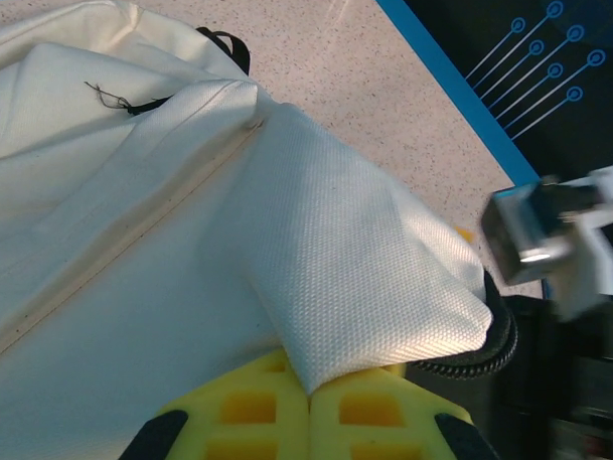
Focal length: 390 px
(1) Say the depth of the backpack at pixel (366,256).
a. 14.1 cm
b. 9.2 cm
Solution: b.
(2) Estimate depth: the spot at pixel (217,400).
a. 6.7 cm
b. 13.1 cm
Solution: a.
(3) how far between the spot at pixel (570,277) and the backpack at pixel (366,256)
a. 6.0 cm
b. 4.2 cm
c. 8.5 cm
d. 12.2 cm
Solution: d.
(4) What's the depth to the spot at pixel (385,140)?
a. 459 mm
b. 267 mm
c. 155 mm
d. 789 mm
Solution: a.
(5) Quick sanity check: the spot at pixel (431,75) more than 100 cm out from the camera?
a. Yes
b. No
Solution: b.
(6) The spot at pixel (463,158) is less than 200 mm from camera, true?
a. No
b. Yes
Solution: a.
